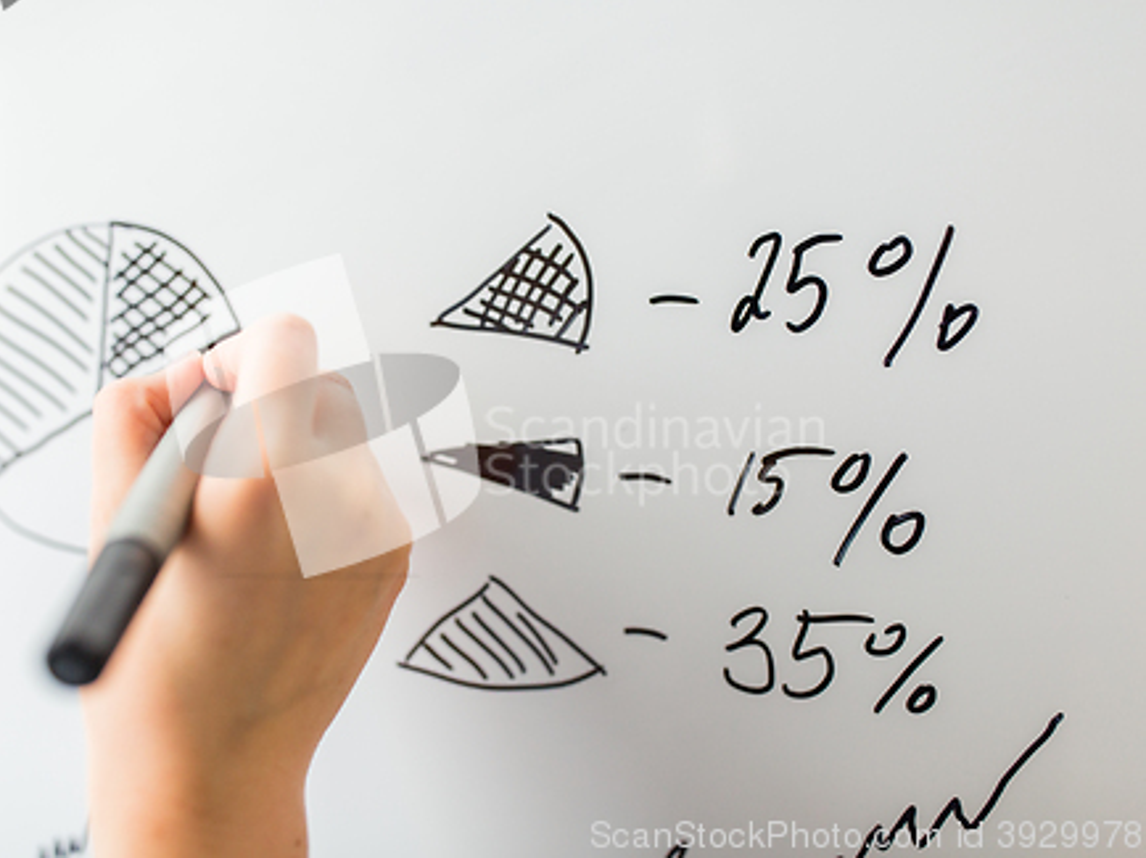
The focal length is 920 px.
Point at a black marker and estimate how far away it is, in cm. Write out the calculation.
Pixel: (135, 545)
Edges: (64, 682), (215, 389)
Size in the image = √((215 − 64)² + (682 − 389)²) = 330 px
Actual size ≈ 10.0 cm
Distance = focal length × actual size / size in the image = 920 × 10.0 / 330 = 27.9 cm
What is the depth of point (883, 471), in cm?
36.8
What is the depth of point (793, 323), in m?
0.36
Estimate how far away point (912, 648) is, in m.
0.37
